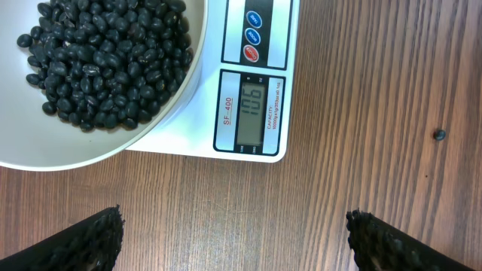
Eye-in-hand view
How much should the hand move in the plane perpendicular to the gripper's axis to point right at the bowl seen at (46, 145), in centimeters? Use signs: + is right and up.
-12.2, +0.0
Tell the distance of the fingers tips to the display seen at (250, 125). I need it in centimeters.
11.7
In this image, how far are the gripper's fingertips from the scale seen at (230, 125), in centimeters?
11.6
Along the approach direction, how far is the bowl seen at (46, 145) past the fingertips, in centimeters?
6.2
